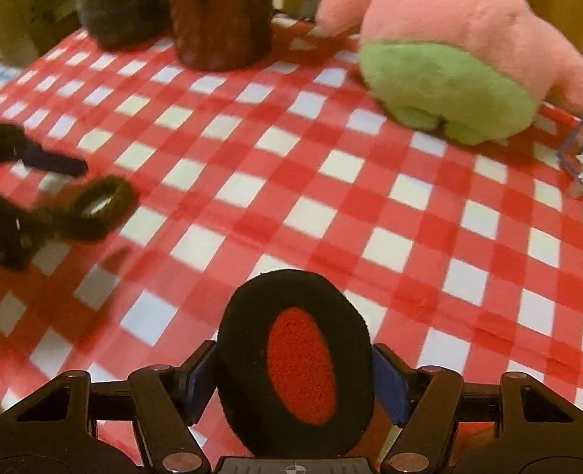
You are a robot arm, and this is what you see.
In this image, the depth of the surface at (382, 388) is roughly 4.9in.
Comparing the surface at (326, 35) and the cloth seen at (347, 190), the smaller distance from the camera belongs to the cloth seen at (347, 190).
The actual distance between the cloth seen at (347, 190) and the plush star seen at (456, 34) is close to 5.4in.
